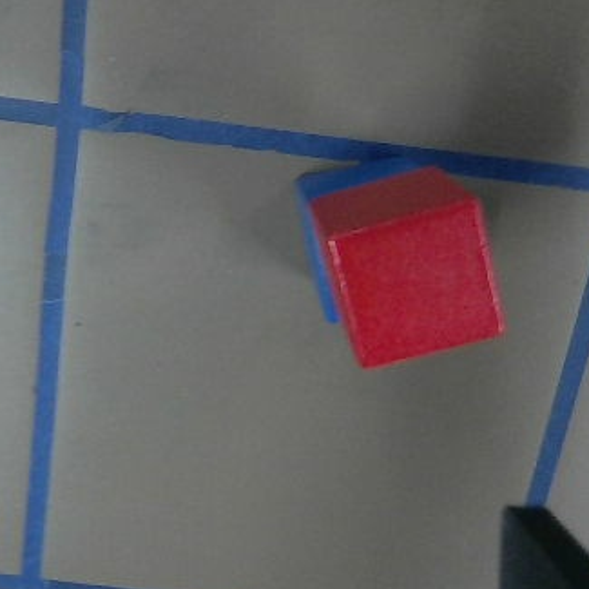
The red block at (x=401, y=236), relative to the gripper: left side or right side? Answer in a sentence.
Relative to the gripper, the red block at (x=401, y=236) is on the right.

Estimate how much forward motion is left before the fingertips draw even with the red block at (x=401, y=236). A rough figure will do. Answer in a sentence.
The approach depth from the fingertips to the red block at (x=401, y=236) is about 0.11 meters.

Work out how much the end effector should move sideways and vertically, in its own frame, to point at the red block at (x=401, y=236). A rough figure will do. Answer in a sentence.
To center the red block at (x=401, y=236) on the tool axis, the gripper moves 0.06 meters to the right and 0.04 meters up.

